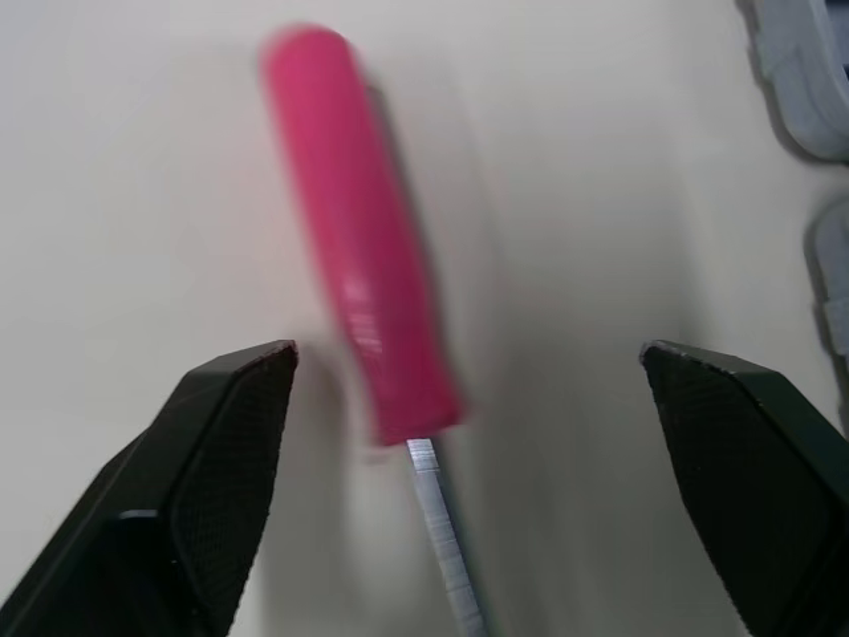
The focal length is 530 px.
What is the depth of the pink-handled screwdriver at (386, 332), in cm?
10.4
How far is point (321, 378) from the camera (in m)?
0.105
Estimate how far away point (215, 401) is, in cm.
6.7
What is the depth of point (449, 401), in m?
0.102
